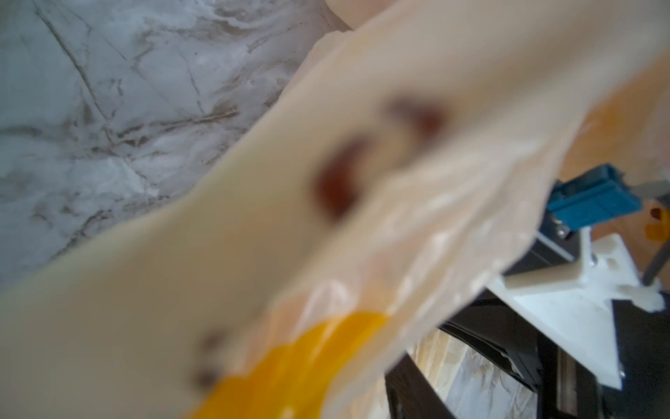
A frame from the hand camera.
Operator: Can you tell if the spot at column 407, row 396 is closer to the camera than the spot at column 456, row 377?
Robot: Yes.
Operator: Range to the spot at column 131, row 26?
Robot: 15.7 cm.
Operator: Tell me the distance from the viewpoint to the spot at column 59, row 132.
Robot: 14.2 cm.
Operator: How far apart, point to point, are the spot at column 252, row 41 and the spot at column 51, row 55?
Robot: 12.1 cm.
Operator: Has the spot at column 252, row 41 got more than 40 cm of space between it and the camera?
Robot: No.
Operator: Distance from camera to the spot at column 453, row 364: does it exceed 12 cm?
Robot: Yes.
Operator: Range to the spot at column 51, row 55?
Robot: 14.3 cm.
